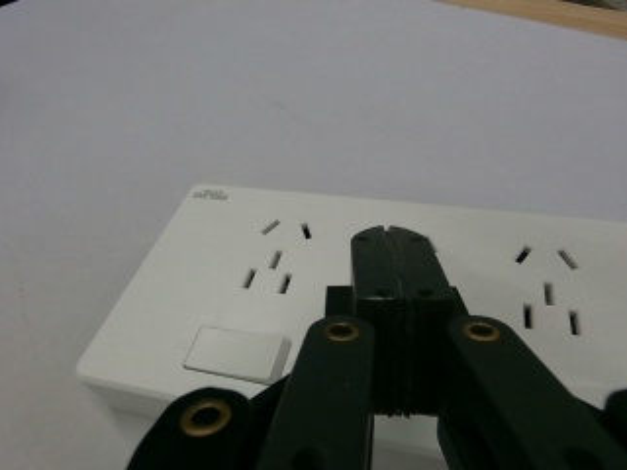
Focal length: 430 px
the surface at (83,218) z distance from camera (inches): 8.4
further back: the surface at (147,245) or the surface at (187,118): surface at (187,118)
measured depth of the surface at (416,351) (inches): 3.0
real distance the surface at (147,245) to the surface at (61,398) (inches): 2.7
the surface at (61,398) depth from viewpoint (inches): 6.0
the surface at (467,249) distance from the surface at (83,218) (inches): 7.0
